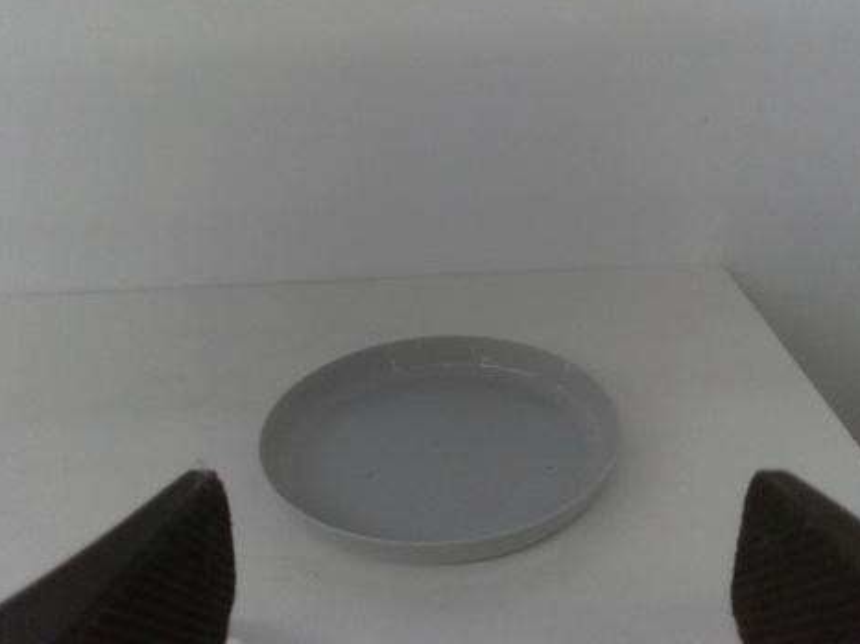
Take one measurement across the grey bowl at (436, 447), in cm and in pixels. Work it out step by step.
Physical size ≈ 18.4 cm
Opposite edges: (261, 449), (615, 449)
Apparent size = 615 - 261 = 354 px
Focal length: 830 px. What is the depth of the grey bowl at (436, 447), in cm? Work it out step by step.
Depth = focal length × physical size / apparent size = 830 × 18.4 / 354 = 43.1 cm
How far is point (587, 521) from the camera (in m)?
0.39
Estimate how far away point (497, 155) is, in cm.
60.5
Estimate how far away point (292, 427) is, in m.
0.47
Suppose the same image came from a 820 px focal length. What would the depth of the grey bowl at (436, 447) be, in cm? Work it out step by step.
Depth = focal length × physical size / apparent size = 820 × 18.4 / 354 = 42.6 cm
